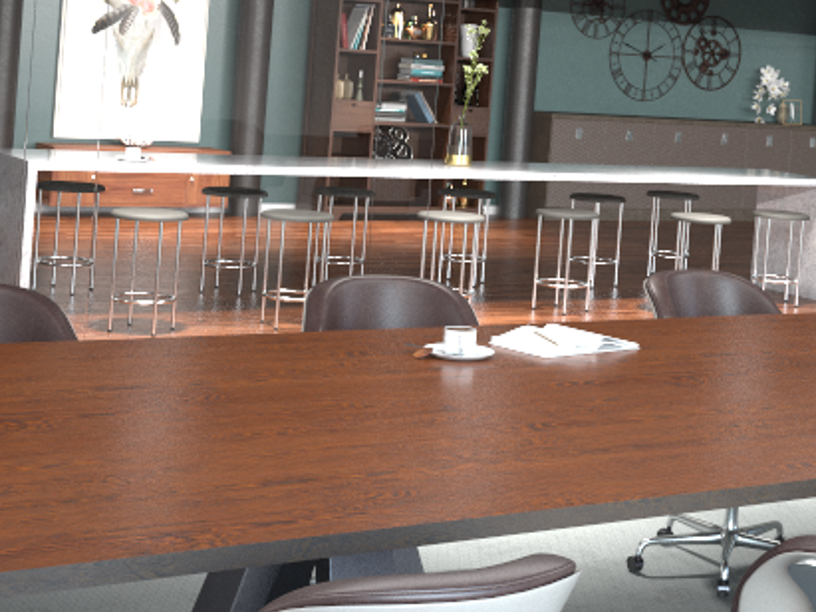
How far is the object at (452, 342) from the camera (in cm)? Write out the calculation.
Edges: (421, 348), (493, 355)
Physical size ~ 14.8 cm
Size in pixels = sqrt((493 - 421)**2 + (355 - 348)**2) = 72 px
Focal length ~ 1760 px
Depth = focal length * physical size / size in pixels = 1760 * 14.8 / 72 = 361.8 cm
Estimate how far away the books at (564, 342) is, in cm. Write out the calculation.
Edges: (489, 341), (636, 342)
Physical size ~ 31.8 cm
Size in pixels = sqrt((636 - 489)**2 + (342 - 341)**2) = 147 px
Depth = focal length * physical size / size in pixels = 1760 * 31.8 / 147 = 380.7 cm
